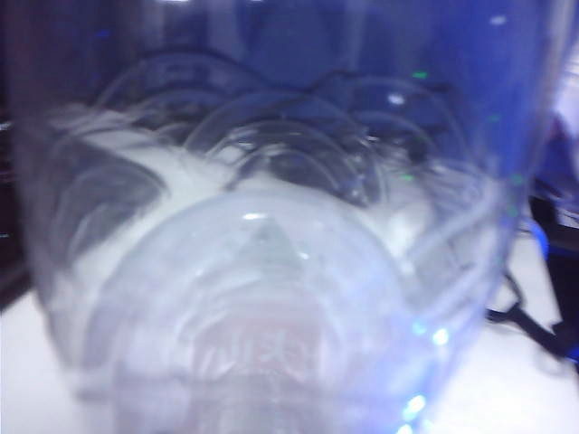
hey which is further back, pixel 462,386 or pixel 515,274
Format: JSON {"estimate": "pixel 515,274"}
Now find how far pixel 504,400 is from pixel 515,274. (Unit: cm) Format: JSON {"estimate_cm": 10.6}
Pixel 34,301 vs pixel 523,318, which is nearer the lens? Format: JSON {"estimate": "pixel 34,301"}
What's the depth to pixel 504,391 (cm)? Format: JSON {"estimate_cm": 21.8}
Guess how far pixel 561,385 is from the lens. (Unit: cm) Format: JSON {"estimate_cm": 22.4}
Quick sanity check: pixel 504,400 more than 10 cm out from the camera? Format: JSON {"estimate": true}
